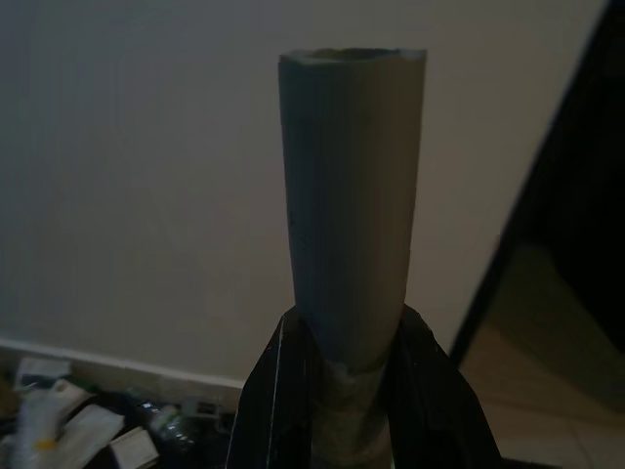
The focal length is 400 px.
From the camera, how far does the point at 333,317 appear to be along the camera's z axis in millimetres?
77

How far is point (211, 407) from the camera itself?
0.802 meters

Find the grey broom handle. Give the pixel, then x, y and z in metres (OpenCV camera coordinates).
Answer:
(350, 194), at (0.007, -0.005, 0.065)

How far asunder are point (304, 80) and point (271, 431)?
5.6 cm

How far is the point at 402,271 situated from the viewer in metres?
0.076

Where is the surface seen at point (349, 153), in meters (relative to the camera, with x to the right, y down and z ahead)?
(0.006, -0.012, 0.062)

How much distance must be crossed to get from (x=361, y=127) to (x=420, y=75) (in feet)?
0.042

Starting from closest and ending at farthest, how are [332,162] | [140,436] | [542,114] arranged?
[332,162] < [542,114] < [140,436]

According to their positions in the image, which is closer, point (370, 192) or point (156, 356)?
point (370, 192)

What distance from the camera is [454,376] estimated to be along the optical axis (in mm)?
72

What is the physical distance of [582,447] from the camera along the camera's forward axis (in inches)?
33.23

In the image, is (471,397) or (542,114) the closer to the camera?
(471,397)

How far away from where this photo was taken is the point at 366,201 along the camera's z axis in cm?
6.5

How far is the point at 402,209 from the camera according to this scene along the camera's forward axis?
69mm

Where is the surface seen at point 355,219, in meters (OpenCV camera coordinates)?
(0.008, -0.002, 0.066)

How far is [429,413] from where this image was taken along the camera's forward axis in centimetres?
6.7

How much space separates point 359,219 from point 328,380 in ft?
0.126

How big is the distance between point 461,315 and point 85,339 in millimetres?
715
